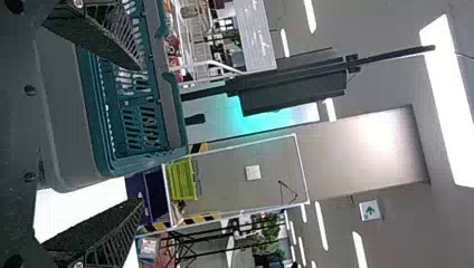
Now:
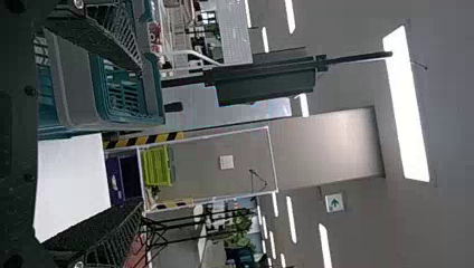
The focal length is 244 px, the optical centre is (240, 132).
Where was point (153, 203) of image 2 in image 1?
[180, 218]
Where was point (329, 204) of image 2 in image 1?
[363, 212]
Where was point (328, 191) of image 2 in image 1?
[362, 198]
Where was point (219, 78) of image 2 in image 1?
[242, 87]
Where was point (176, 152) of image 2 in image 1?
[200, 165]
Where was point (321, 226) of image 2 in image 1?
[355, 234]
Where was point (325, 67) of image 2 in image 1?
[357, 67]
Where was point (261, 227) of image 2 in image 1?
[289, 232]
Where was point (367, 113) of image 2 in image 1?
[404, 113]
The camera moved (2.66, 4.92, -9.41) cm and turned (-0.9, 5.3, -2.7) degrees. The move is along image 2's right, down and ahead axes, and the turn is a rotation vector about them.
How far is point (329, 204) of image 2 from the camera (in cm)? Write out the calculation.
In image 1: (363, 212)
Lens distortion: small
With the camera's turn undone = (363, 212) rotated by (0.9, -5.3, 2.7) degrees = (332, 210)
Disparity in y = 210 − 204 = 6 px, too small to triangulate
Depth by eye ≈ 332.0 cm
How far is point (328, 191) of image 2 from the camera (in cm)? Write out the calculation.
In image 1: (362, 198)
Lens distortion: small
With the camera's turn undone = (362, 198) rotated by (0.9, -5.3, 2.7) degrees = (332, 196)
Disparity in y = 196 − 191 = 5 px, too small to triangulate
Depth by eye ≈ 358.0 cm
